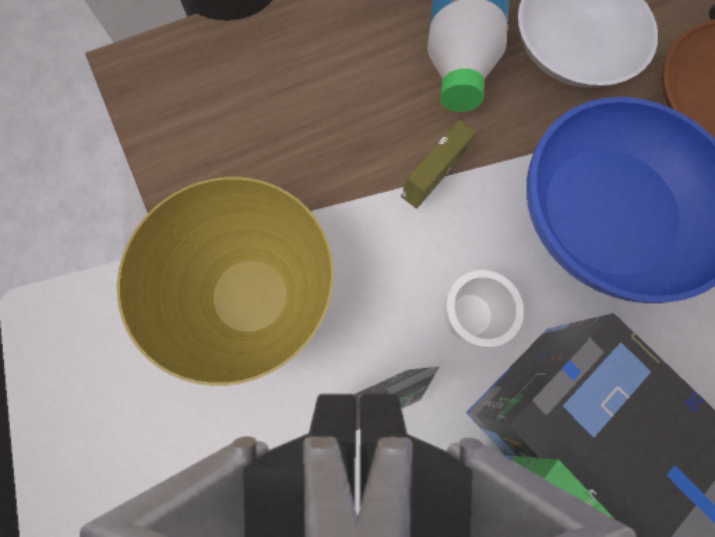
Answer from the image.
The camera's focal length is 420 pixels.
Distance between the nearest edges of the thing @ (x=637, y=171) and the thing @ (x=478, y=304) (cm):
4.0
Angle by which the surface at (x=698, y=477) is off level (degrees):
0
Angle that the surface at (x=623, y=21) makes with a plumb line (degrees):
44
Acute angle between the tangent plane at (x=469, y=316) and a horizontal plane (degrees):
0
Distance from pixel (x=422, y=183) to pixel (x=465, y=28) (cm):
11.2
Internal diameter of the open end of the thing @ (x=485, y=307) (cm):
3.7
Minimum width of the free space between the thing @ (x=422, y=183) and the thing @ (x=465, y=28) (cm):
2.0
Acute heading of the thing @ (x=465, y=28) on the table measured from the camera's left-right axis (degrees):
82
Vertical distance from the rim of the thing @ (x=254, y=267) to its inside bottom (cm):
5.9
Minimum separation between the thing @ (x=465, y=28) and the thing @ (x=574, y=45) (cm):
1.0
